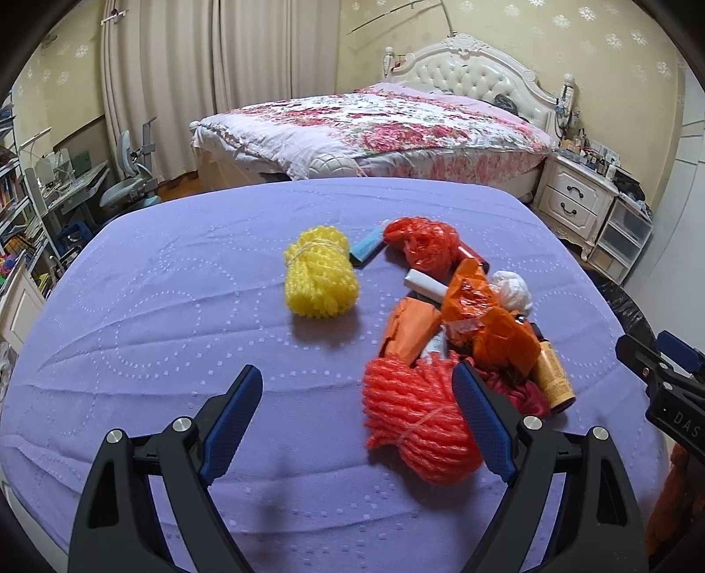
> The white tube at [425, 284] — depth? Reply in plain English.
About 19.8 cm.
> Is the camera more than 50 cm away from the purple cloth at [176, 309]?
nope
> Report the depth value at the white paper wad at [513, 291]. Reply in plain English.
It's about 16.9 cm away.
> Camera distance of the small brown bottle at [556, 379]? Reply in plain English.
Estimated at 13.7 cm.
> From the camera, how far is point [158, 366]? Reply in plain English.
The camera is 15.9 cm from point [158, 366].
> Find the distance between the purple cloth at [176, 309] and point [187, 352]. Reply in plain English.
5.3 cm
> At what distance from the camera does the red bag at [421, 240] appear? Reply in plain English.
Estimated at 20.8 cm.
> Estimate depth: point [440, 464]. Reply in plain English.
That's 9.2 cm.
